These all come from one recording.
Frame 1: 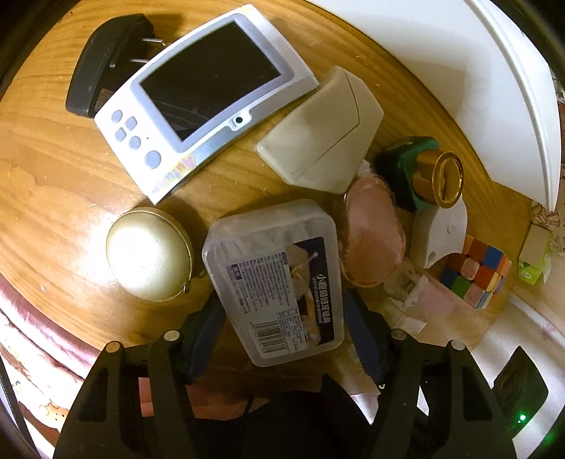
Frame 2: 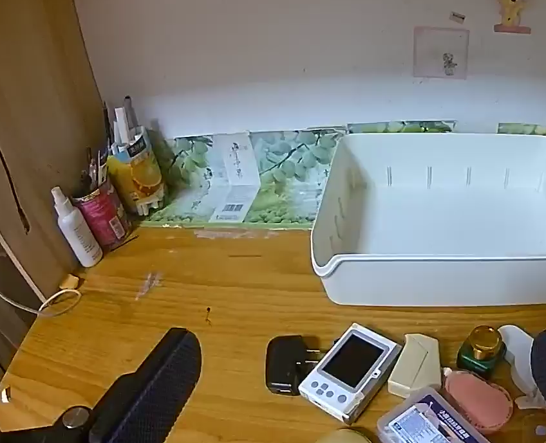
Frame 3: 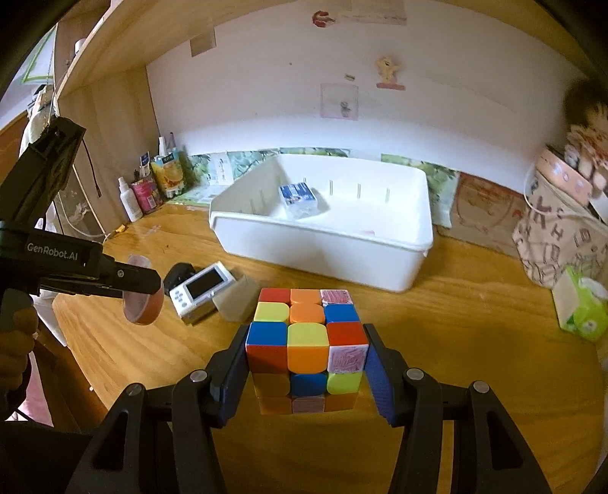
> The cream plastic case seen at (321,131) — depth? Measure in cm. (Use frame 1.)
The distance between the camera and the cream plastic case seen at (321,131) comes out to 8.5 centimeters.
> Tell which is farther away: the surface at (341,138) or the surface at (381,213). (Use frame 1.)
Of the surface at (341,138) and the surface at (381,213), the more distant from the viewpoint is the surface at (381,213).
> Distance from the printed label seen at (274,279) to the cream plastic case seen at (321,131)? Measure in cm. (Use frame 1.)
The distance from the cream plastic case seen at (321,131) to the printed label seen at (274,279) is 6.7 centimeters.
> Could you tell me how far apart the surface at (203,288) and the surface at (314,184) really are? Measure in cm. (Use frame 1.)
The vector from the surface at (203,288) to the surface at (314,184) has a length of 8.9 centimeters.
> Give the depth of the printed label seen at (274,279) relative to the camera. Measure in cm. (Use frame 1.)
Measured from the camera, the printed label seen at (274,279) is 9.1 centimeters away.
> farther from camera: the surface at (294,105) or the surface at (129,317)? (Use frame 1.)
Ranking the surface at (294,105) and the surface at (129,317) by depth, the farther comes out as the surface at (129,317).
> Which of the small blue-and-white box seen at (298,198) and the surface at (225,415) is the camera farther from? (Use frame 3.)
Between the small blue-and-white box seen at (298,198) and the surface at (225,415), the more distant from the lens is the small blue-and-white box seen at (298,198).
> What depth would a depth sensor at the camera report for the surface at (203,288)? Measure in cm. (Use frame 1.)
The distance between the lens and the surface at (203,288) is 12.6 centimeters.
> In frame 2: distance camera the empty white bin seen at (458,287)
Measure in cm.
Measured from the camera, the empty white bin seen at (458,287) is 35.4 centimeters away.
